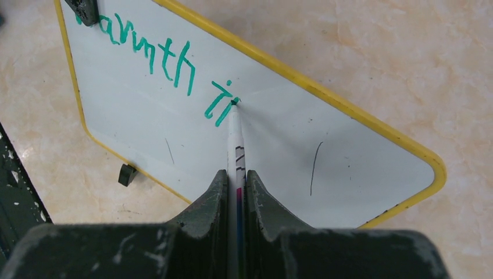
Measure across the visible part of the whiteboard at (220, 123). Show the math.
Actual size ≈ 30.0 cm
Edge pixels: (61, 32), (384, 218)
Apparent size = √((384 - 61)² + (218 - 32)²) = 373 px
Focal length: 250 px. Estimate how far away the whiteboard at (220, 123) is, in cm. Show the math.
Distance = focal length × actual size / apparent size = 250 × 30.0 / 373 = 20.1 cm
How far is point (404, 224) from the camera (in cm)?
31.7
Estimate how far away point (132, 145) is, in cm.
27.4
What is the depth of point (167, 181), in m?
0.290
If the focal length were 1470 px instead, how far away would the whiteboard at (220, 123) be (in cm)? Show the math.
Distance = focal length × actual size / apparent size = 1470 × 30.0 / 373 = 118.2 cm
